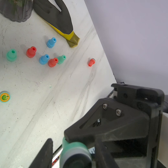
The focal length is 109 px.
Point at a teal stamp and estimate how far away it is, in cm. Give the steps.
Position in the image: (75, 157)
Edges: (59, 158), (91, 163)
Size in pixels = √((91 - 59)² + (163 - 158)²) = 32 px
Actual size ≈ 2.5 cm
Distance = focal length · actual size / size in pixels = 109 · 2.5 / 32 = 8.5 cm
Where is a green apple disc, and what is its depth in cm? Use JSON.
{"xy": [4, 96], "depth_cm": 29.4}
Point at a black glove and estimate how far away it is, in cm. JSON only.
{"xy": [55, 16], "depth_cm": 42.9}
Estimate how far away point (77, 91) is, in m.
0.455
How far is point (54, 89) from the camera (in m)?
0.391
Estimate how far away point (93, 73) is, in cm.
54.0
